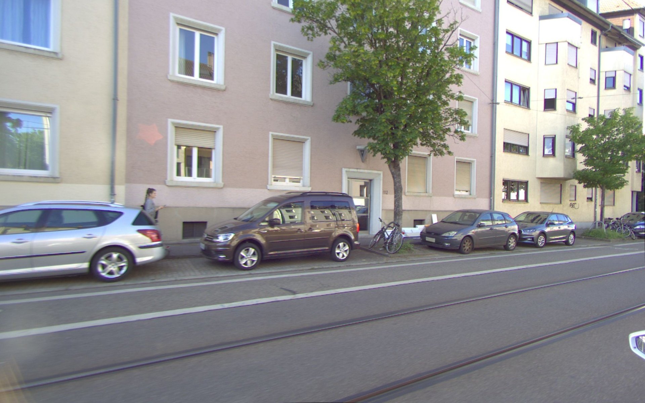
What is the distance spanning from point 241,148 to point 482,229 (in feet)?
29.6

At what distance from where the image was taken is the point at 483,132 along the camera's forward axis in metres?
18.0

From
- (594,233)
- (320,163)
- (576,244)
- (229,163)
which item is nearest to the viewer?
(229,163)

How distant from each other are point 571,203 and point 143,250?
26.3 meters

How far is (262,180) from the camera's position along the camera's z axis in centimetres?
1178

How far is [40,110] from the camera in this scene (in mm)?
8812

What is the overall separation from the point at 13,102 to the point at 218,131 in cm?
510

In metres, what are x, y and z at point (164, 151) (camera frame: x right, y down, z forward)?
(-4.94, -1.56, 10.17)

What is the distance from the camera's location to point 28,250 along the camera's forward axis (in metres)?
5.70

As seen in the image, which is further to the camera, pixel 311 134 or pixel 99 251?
pixel 311 134

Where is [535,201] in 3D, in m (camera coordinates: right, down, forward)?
(13.10, -0.14, 20.59)

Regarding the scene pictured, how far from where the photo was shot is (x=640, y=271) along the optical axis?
777 cm

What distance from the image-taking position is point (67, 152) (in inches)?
355

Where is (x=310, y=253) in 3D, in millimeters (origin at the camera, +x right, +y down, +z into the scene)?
(-428, 1420, 9809)

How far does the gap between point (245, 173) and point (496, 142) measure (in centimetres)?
1436

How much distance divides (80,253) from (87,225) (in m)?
0.50

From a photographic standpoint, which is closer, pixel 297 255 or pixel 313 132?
pixel 297 255

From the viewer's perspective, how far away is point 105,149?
371 inches

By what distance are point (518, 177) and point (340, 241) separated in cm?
1548

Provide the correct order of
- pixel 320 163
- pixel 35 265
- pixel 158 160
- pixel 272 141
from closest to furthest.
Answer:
pixel 35 265 < pixel 158 160 < pixel 272 141 < pixel 320 163

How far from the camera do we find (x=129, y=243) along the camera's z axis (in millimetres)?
6505

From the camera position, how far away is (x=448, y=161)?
16639 millimetres

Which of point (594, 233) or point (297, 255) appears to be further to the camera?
point (594, 233)
